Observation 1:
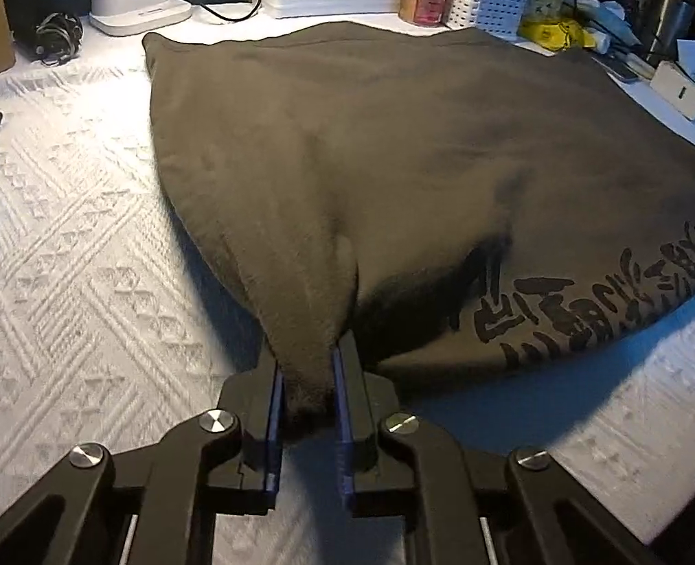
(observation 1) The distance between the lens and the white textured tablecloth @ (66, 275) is 0.166 meters.
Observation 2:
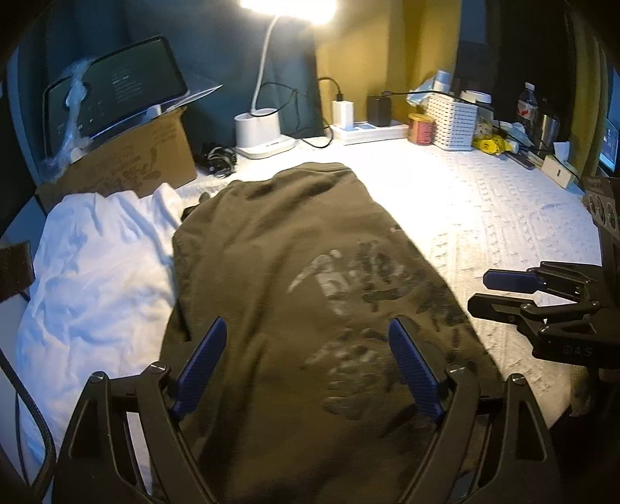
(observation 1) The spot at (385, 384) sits 0.095 meters from the camera.
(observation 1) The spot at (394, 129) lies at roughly 0.225 meters from the camera.
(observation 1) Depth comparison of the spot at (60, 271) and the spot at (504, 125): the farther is the spot at (504, 125).
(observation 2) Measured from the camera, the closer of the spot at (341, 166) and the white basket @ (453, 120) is the spot at (341, 166).
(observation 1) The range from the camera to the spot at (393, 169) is 0.199 meters.
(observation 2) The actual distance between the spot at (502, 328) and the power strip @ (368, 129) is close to 0.428 meters.
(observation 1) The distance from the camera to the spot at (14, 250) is 0.166 meters.
